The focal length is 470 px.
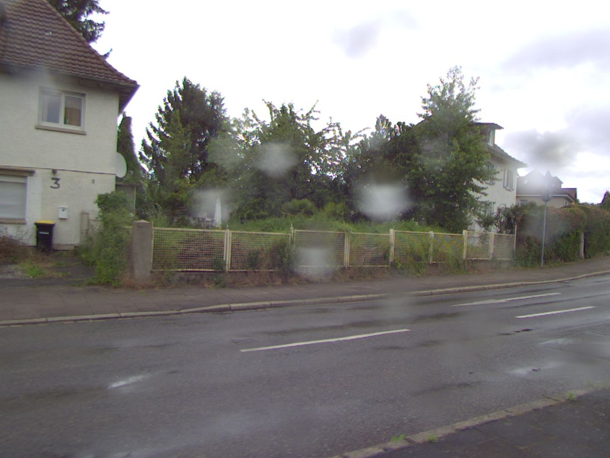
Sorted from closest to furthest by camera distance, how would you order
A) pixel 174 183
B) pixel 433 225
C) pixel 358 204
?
1. pixel 174 183
2. pixel 433 225
3. pixel 358 204

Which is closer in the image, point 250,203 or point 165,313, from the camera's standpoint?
point 165,313

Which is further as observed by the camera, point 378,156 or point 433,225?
point 378,156

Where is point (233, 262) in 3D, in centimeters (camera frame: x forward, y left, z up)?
(1251, 192, -87)

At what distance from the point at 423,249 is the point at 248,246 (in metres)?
6.72

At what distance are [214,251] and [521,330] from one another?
25.2ft

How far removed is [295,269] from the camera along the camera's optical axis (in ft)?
43.8

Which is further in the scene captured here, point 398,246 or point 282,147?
point 282,147

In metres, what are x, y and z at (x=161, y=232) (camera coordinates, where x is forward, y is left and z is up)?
(11.65, 3.57, -0.08)

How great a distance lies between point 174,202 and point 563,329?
11.7 m

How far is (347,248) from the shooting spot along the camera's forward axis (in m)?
14.6

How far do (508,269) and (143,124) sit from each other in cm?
3967

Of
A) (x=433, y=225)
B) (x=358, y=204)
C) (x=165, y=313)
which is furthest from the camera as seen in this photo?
(x=358, y=204)

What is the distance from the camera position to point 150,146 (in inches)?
1867

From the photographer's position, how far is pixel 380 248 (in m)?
15.3

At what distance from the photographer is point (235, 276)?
1235 centimetres

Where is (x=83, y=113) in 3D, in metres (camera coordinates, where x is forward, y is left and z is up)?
(16.05, 7.57, 3.79)

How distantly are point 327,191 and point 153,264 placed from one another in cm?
2019

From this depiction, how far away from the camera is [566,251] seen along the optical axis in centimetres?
2397

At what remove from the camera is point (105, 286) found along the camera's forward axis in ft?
34.9

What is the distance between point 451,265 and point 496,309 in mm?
7497

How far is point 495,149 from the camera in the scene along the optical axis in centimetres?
3117

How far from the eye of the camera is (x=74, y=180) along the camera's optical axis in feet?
52.3
